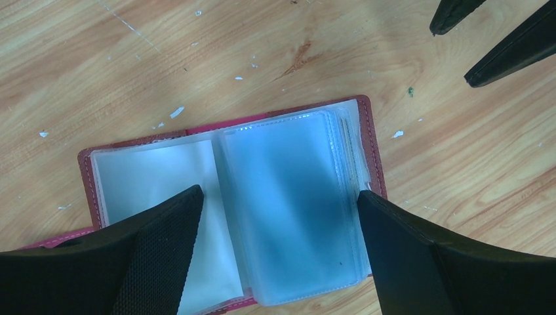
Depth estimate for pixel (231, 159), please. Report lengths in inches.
approx. 5.7in

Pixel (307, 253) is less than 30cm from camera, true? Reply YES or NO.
YES

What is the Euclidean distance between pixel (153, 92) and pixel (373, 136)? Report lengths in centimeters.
approx. 12.3cm

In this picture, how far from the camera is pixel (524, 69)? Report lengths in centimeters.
approx. 16.7cm

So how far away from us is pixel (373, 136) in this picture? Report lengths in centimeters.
approx. 15.9cm

